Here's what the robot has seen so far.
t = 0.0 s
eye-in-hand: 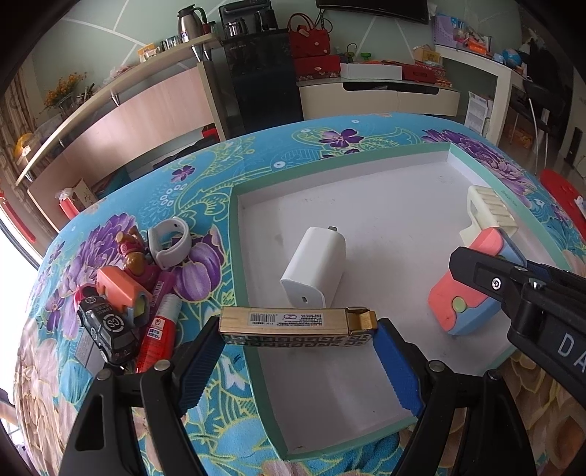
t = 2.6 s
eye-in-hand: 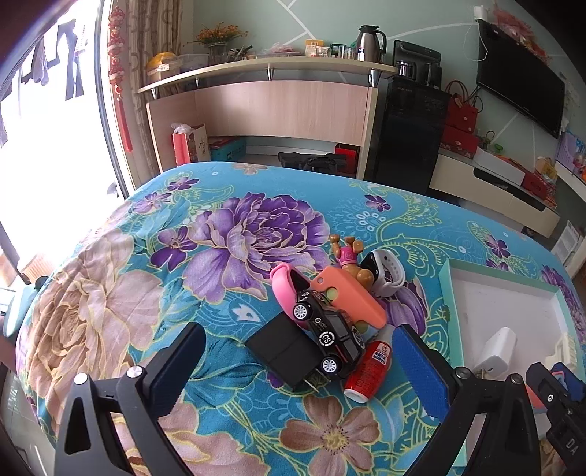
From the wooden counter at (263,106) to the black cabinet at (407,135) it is 0.89 metres.
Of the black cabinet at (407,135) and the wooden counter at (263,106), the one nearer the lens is the black cabinet.
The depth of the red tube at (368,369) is 0.15 metres.
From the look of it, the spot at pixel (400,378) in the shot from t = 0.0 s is 0.07 metres from the camera.
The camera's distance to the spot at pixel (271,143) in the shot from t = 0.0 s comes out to 0.31 metres.
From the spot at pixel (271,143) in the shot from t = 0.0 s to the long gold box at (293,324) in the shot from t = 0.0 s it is 0.29 metres.
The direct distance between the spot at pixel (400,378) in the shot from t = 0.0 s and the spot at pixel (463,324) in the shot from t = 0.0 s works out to 0.07 metres.
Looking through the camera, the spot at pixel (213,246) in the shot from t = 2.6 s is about 0.27 metres away.
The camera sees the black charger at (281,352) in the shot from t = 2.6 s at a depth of 0.15 metres.
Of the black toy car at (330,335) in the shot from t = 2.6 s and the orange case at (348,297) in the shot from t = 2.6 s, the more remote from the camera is the orange case.
